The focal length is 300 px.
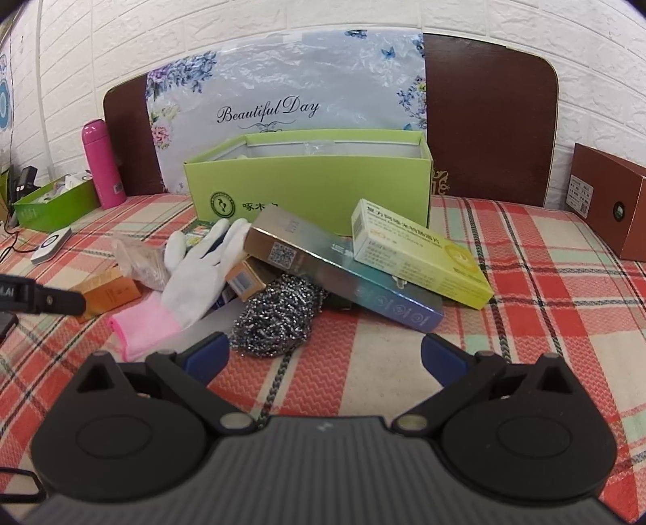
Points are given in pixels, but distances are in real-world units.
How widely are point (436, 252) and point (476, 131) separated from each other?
264 mm

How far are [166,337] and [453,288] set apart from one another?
221 mm

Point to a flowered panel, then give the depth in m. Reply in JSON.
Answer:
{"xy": [283, 93], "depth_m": 0.399}

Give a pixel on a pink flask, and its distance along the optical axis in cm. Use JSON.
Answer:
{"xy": [103, 166], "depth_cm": 48.2}

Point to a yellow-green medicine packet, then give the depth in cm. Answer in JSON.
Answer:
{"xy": [420, 259], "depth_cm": 20.0}

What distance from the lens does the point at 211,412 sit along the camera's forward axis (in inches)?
2.28

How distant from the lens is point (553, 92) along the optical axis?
29.2 centimetres

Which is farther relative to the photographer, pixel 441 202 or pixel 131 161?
pixel 131 161

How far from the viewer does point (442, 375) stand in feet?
0.343

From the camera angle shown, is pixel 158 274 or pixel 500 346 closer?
pixel 500 346

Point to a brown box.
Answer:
(610,206)

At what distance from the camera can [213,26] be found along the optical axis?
0.372 m

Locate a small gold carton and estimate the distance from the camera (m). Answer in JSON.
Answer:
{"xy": [244, 281], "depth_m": 0.205}

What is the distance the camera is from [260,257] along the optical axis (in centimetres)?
19.5

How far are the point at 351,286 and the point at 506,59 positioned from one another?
1.309ft

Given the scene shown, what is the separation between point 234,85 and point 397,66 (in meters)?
0.251

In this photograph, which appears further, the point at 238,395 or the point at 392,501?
the point at 238,395

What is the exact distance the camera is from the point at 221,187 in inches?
12.78

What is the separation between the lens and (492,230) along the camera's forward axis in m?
0.313

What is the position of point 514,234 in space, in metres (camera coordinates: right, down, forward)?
(0.228, -0.031, 0.304)

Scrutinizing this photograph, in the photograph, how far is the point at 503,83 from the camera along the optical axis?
0.314 meters

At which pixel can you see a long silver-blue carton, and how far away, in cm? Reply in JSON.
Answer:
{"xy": [343, 279], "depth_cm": 19.5}

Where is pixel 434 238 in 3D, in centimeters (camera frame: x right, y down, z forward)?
(9.4, -2.0, 24.3)
